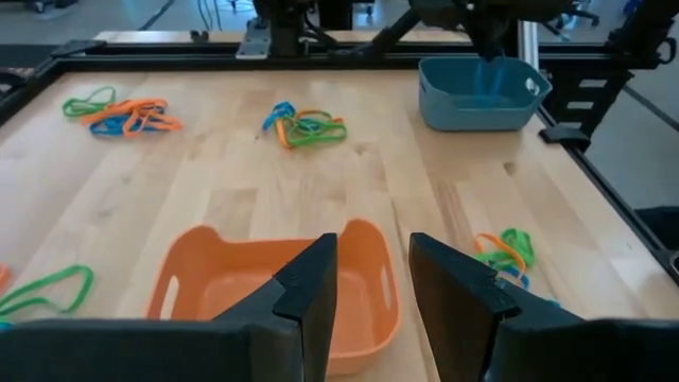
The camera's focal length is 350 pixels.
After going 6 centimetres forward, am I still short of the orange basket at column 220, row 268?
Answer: Yep
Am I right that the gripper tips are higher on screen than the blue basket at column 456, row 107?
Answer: Nope
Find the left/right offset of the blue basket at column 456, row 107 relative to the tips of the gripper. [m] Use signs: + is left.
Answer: -0.127
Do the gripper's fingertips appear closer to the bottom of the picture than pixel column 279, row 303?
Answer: Nope
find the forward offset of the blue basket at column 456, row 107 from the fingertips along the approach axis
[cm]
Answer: 33.0
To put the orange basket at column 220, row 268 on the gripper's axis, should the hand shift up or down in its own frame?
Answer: down
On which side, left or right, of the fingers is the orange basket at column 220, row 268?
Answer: left
